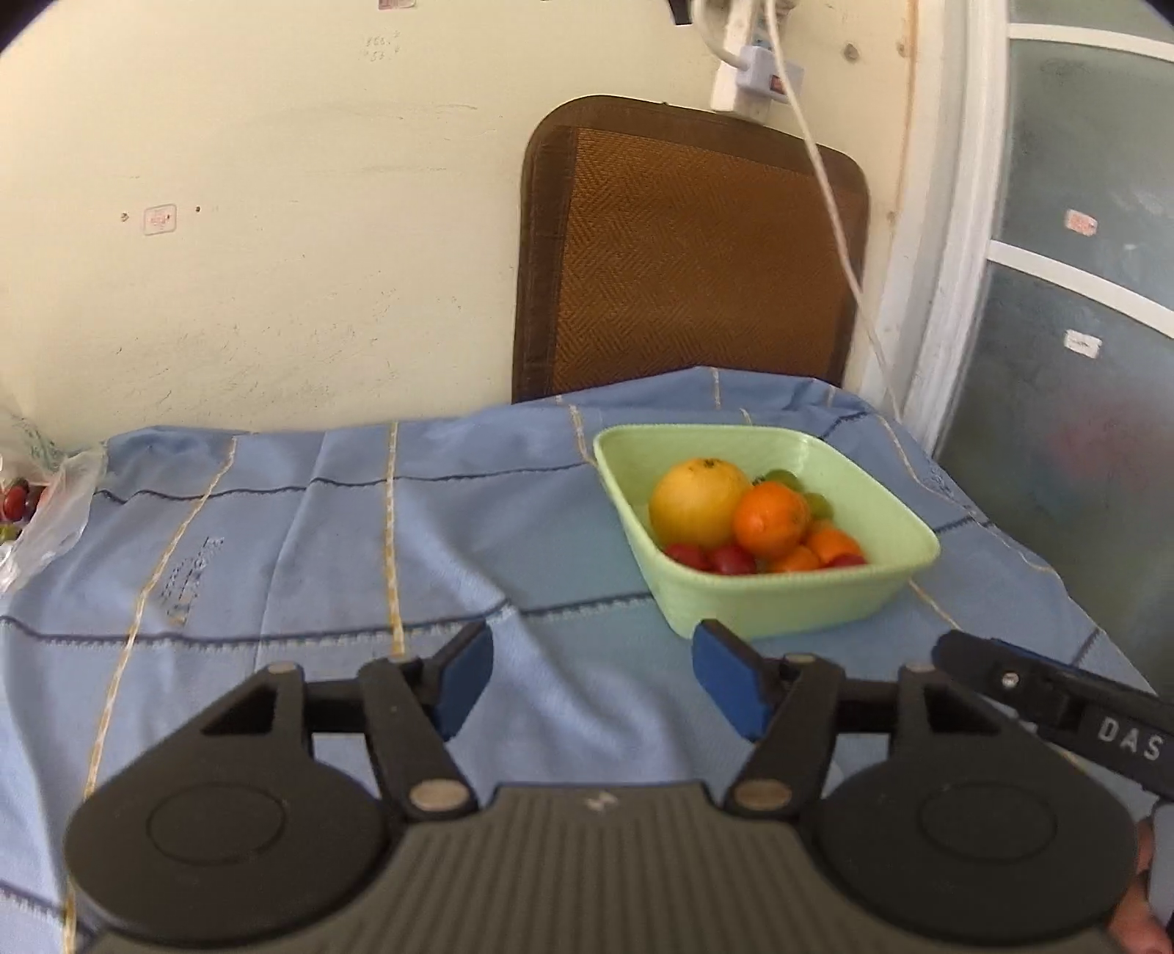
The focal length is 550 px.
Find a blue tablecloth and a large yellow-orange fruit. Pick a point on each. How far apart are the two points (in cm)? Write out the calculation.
Blue tablecloth: pixel (293, 529), depth ≈ 30.9 cm
Large yellow-orange fruit: pixel (698, 503), depth ≈ 29.3 cm
Offset in the image plane ≈ 24.8 cm
Depth offset = 30.9 - 29.3 = 1.6 cm
Total distance = √(offset in the image plane² + depth offset²) = √(24.8² + 1.6²) = 24.9 cm
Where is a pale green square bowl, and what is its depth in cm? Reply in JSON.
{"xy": [777, 601], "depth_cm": 23.6}
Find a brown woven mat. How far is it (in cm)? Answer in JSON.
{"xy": [690, 257], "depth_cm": 45.5}
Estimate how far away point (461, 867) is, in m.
0.046
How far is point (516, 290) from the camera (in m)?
0.444
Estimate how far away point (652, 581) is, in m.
0.269
